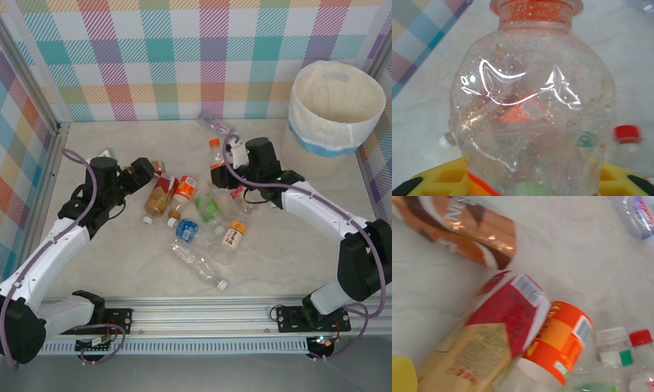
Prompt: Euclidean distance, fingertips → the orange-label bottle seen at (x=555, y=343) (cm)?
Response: 19.9 cm.

